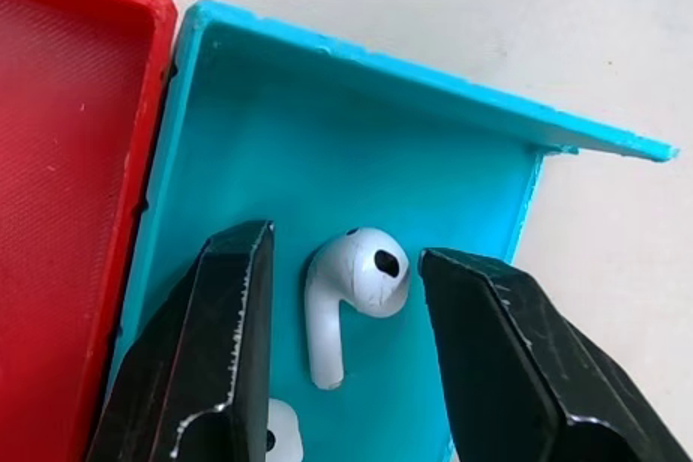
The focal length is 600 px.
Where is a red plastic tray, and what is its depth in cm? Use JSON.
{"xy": [0, 69], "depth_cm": 8.8}
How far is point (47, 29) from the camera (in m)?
0.089
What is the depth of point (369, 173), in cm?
10.9
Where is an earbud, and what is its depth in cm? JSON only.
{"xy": [360, 270], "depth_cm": 10.4}
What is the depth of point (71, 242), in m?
0.094
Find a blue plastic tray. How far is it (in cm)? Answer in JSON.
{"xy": [309, 132], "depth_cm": 10.4}
